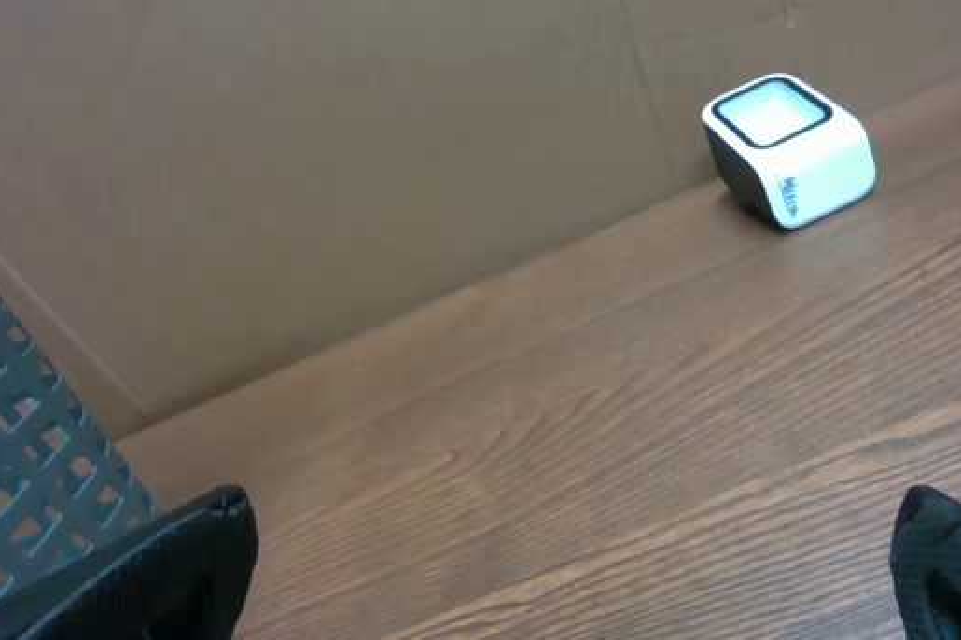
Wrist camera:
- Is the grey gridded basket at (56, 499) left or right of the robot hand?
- Easy: left.
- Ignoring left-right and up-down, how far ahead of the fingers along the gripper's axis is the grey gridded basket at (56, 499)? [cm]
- 15.6 cm from the fingertips.
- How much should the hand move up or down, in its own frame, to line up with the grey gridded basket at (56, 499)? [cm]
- It's 14.8 cm down in the gripper's frame.
